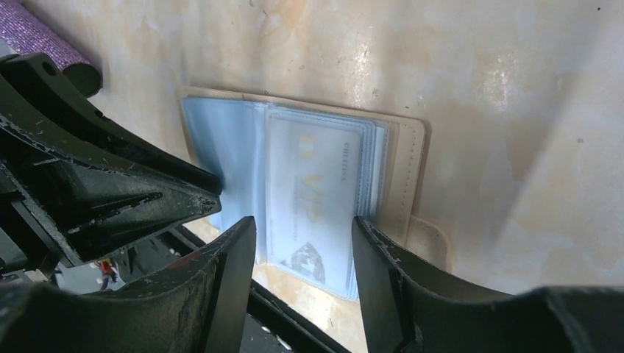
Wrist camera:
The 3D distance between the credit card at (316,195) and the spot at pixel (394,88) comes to 6 cm.
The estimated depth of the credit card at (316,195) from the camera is 16 cm.
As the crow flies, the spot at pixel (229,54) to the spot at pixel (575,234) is 18 cm.
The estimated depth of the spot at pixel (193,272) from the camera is 8 cm.
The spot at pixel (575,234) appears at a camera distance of 10 cm.
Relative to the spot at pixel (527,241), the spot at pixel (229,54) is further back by 7 cm.
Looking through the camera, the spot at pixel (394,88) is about 13 cm away.
